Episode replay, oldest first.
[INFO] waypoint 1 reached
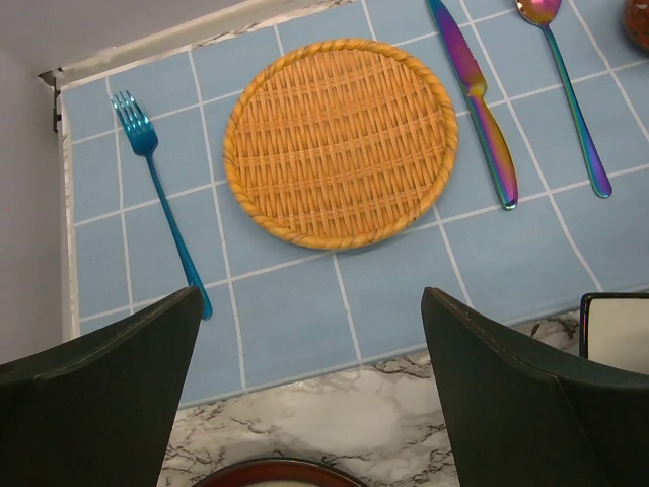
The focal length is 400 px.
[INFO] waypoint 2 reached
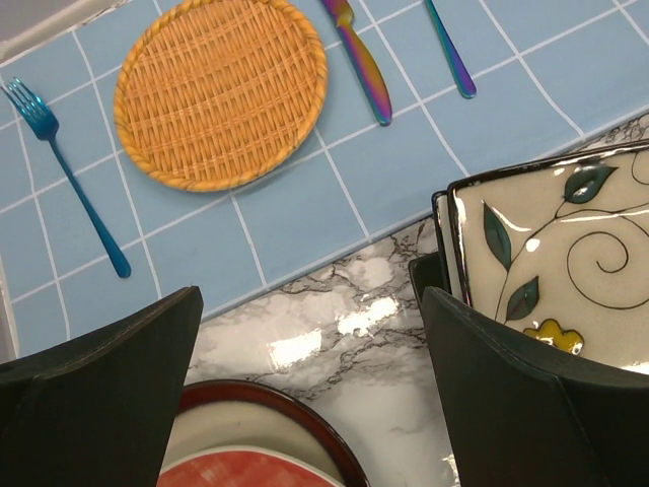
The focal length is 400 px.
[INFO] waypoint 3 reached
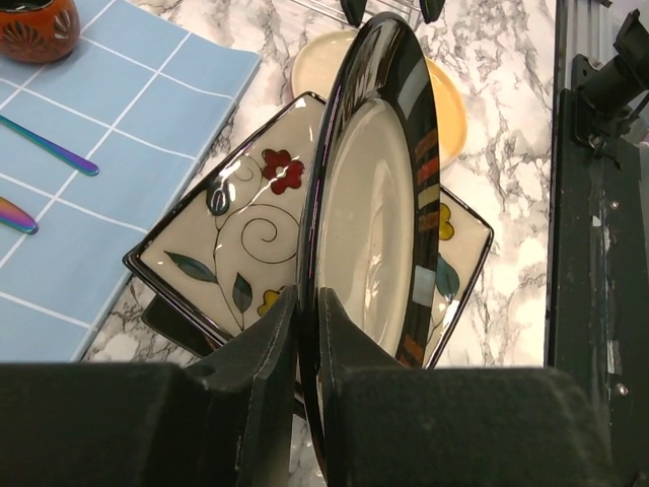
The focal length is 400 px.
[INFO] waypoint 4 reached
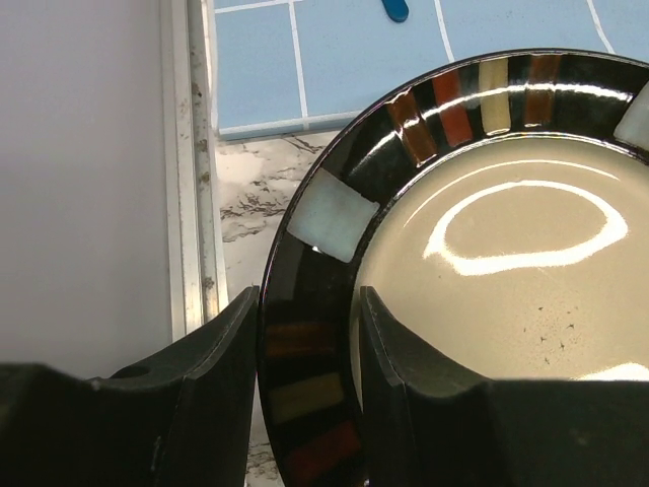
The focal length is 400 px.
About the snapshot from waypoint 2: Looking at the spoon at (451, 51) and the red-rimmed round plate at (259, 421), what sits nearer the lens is the red-rimmed round plate.
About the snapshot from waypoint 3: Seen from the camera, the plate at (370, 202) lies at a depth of 0.216 m.
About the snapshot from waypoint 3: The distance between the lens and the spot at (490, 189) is 0.462 m.
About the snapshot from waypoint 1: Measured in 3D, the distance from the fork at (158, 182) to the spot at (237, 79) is 0.115 m.
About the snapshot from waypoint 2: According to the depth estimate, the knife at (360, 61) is 0.317 m from the camera.
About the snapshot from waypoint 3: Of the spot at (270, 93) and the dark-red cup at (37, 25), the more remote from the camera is the spot at (270, 93).
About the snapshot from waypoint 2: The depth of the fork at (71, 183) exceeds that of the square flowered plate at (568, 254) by 0.123 m.
